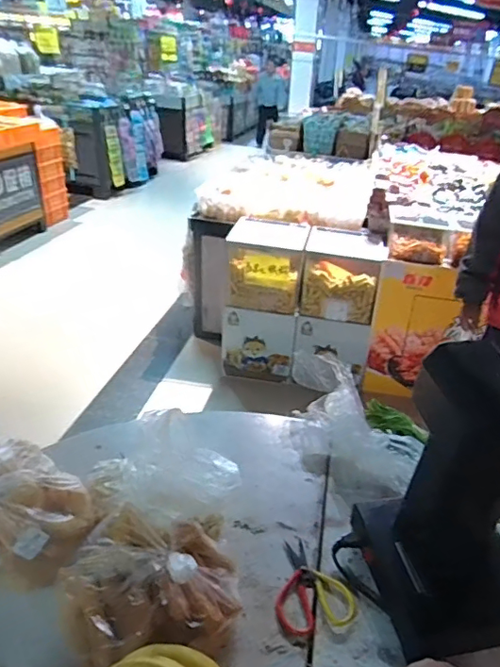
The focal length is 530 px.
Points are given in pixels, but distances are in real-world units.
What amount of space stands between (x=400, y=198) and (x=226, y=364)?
125.1 cm

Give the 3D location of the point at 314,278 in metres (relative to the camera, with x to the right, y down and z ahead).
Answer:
(0.326, -0.263, 2.659)

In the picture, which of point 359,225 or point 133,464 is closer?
point 133,464

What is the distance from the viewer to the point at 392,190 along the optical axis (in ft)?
8.780

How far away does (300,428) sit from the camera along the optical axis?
3.628ft

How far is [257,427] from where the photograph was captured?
1.121 metres

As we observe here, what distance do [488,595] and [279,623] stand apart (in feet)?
0.963

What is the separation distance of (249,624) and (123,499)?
27.4cm

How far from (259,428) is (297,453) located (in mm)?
106

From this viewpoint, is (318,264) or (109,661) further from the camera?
(318,264)

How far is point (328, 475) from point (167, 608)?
0.442 metres

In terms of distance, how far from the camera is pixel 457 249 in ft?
8.329

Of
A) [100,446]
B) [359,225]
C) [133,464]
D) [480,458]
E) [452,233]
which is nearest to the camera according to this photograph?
[480,458]

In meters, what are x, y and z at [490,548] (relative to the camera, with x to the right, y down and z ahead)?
(0.339, 0.303, 0.685)

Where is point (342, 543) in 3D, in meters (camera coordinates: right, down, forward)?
(0.151, 0.344, 0.819)

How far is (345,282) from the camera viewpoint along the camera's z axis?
265.9 cm

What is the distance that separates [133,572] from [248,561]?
18.9 cm

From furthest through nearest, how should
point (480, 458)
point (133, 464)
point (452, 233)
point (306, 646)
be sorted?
point (452, 233) > point (133, 464) > point (306, 646) > point (480, 458)

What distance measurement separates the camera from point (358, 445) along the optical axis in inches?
39.90

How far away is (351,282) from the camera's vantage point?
2655mm

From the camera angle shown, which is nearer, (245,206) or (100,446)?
(100,446)

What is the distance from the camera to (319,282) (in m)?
2.667

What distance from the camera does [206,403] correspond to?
276.7cm
